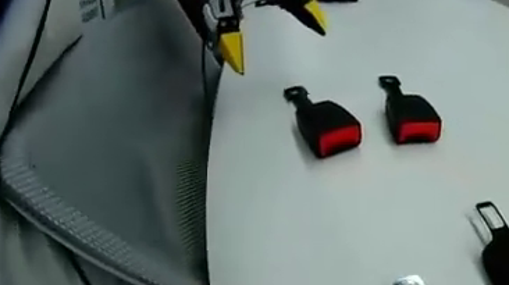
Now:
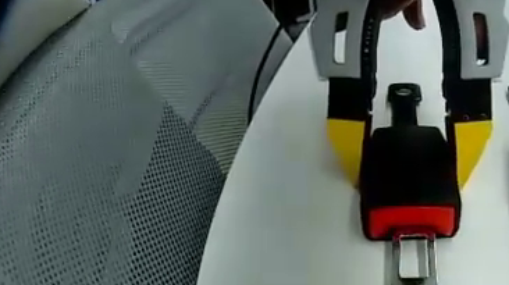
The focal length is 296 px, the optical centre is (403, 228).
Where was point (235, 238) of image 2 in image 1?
[224, 180]
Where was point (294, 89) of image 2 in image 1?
[235, 96]
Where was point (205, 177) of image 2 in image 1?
[188, 155]
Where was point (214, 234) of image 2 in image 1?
[208, 182]
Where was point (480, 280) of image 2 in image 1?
[371, 171]
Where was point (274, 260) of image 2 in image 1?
[254, 184]
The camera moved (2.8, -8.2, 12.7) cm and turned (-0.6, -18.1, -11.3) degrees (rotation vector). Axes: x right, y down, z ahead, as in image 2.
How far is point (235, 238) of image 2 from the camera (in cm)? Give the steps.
Match in image 1: (224, 180)
Lens distortion: too large to triangulate
Depth by eye ≈ 16.6 cm
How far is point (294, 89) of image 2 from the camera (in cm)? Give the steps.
Match in image 1: (235, 96)
Lens distortion: too large to triangulate
Depth by eye ≈ 25.8 cm
